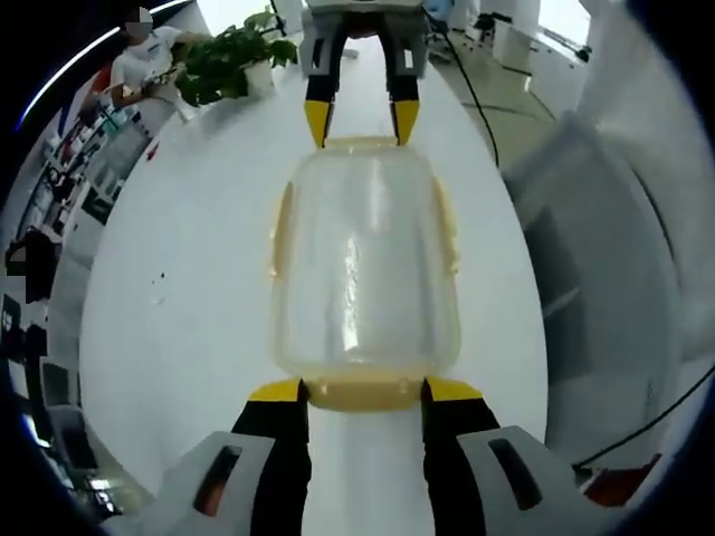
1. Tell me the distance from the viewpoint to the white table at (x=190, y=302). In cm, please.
29.0
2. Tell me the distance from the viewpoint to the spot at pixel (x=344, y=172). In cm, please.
19.4
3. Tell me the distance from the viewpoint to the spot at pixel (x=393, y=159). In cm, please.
19.7
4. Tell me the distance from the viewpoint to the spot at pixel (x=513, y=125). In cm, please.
147.5
